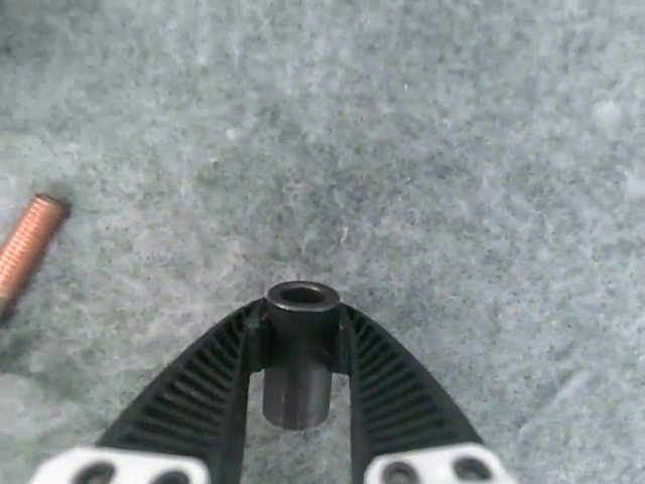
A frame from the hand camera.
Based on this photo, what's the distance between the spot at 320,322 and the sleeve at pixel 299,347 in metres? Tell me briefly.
0.008 meters
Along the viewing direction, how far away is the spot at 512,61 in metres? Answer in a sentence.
I'd say 0.139 meters.
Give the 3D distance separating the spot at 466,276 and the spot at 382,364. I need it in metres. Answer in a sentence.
That's roughly 0.053 meters.
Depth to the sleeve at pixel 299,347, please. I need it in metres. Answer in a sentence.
That's 0.114 meters.
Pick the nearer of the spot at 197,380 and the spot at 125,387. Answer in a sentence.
It looks like the spot at 197,380 is nearer.
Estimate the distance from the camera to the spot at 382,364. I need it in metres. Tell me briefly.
0.102 meters from the camera.
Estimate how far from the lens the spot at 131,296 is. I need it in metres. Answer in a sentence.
The spot at 131,296 sits about 0.137 meters away.
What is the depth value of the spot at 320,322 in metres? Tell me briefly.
Depth: 0.113 meters.
